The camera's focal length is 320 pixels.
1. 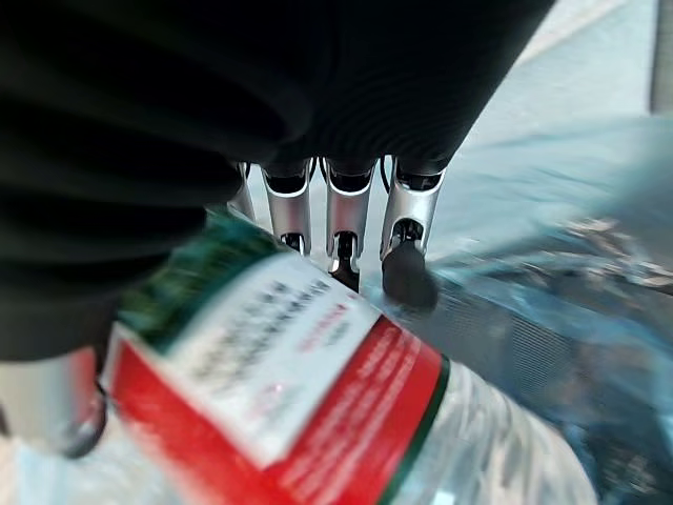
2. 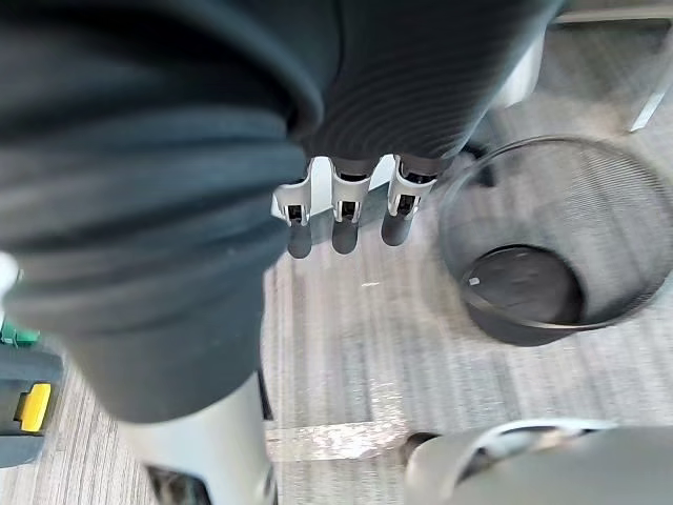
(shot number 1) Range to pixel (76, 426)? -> 3.1 inches from the camera.
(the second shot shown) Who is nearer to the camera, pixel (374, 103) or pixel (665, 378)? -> That would be pixel (374, 103).
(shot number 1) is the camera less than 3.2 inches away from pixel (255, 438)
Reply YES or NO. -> YES
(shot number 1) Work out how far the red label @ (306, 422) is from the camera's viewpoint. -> Depth: 2.7 inches.
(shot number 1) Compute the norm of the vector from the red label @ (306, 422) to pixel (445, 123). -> About 2.8 inches, straight-line.
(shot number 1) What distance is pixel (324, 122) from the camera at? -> 2.5 inches.
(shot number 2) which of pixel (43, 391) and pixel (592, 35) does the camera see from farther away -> Looks like pixel (43, 391).
